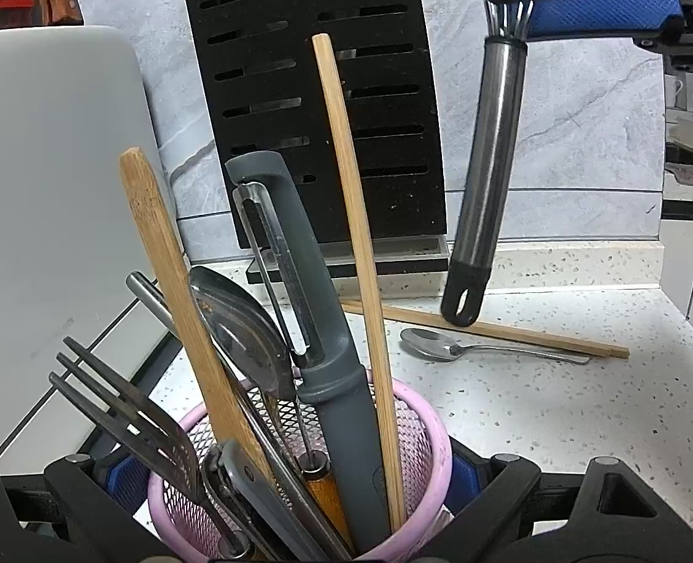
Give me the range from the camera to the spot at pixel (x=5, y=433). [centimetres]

Roughly 17.4cm from the viewpoint.

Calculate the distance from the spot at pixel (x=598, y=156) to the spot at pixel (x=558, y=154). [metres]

Approximately 0.039m.

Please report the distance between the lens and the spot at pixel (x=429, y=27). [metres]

It's roughly 0.313m from the lens.

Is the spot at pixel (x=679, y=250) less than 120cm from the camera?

yes

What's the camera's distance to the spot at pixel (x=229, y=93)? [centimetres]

Estimated at 30.0cm.

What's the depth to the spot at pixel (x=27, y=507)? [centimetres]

The depth is 7.1cm.

